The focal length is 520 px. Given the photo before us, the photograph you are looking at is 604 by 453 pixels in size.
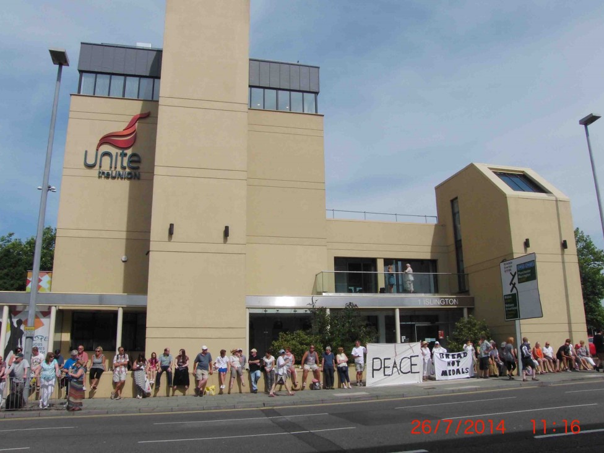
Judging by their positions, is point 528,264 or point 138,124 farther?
point 138,124

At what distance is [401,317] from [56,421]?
708 inches

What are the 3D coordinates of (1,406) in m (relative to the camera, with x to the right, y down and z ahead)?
(-8.49, 5.08, 14.59)

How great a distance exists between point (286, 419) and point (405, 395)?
5699mm

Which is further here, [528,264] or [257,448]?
[528,264]

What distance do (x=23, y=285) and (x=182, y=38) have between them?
111 ft

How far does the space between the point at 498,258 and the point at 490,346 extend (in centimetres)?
562

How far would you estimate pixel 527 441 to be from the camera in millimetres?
8117

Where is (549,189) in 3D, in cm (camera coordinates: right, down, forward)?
(1256, -187, 2617)

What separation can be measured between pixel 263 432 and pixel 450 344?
16.0 metres

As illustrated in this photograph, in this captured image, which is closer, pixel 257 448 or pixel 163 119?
pixel 257 448

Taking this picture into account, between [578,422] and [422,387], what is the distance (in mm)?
8506

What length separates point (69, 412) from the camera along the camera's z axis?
1417 cm

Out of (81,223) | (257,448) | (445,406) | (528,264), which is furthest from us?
(81,223)

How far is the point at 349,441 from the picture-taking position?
8711 mm

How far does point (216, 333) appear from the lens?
20703 mm

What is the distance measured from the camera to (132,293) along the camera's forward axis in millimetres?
24015

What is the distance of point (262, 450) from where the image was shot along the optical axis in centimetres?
820

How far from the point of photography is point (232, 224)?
22.0 m

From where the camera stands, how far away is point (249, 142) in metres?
26.5

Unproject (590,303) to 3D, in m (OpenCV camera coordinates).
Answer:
(24.08, 6.43, 43.06)

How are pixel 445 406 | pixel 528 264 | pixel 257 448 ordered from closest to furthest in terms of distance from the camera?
pixel 257 448 < pixel 445 406 < pixel 528 264

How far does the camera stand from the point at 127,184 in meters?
25.0
